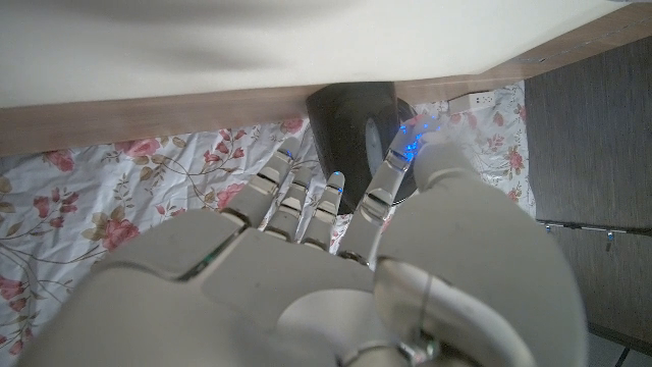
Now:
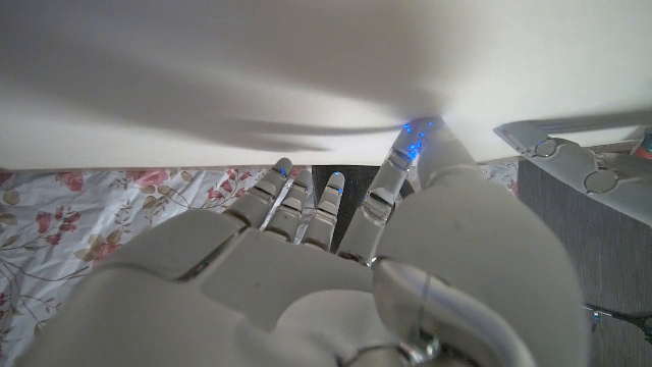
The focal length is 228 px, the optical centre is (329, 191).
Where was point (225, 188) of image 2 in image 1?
[221, 150]
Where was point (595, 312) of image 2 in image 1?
[609, 232]
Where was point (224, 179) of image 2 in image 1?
[219, 141]
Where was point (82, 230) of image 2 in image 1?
[83, 210]
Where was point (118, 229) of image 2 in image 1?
[120, 205]
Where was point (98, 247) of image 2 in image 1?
[104, 225]
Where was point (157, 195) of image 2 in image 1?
[152, 165]
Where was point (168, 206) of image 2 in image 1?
[166, 175]
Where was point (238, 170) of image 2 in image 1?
[232, 129]
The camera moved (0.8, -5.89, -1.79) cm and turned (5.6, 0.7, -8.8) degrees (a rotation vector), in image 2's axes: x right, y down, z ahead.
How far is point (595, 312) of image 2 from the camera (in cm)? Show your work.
In image 1: (609, 232)
Lens distortion: small, but non-square pixels can throw off triangulation
Estimated depth ≈ 142.1 cm
